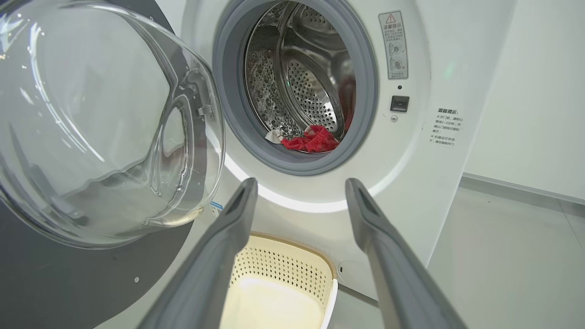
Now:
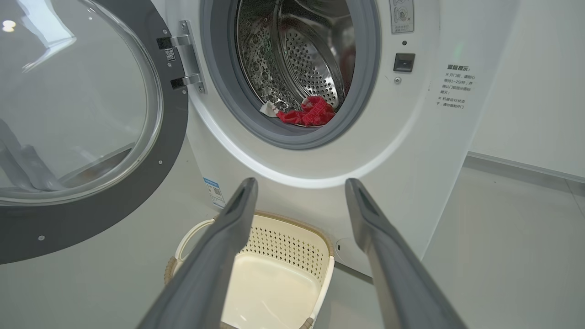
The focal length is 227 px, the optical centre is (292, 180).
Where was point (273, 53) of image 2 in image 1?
[276, 81]
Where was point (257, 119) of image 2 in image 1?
[263, 145]
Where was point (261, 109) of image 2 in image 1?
[266, 137]
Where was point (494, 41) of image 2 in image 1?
[479, 90]
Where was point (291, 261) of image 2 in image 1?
[294, 283]
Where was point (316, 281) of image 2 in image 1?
[319, 303]
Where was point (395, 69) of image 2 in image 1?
[391, 109]
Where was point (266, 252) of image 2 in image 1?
[269, 274]
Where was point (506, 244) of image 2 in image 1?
[502, 264]
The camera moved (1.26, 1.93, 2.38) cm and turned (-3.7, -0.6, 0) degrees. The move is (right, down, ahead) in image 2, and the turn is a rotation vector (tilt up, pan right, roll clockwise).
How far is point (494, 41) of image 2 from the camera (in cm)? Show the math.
In image 1: (479, 90)
Lens distortion: too large to triangulate
Depth ≈ 20.6 cm
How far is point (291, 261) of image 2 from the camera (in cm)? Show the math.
In image 1: (294, 283)
Lens distortion: small
Without the rotation = (294, 283) rotated by (3.7, 0.6, 0) degrees = (296, 266)
Parallax in x = 296 − 291 = 5 px, too small to triangulate
Depth ≈ 54.6 cm
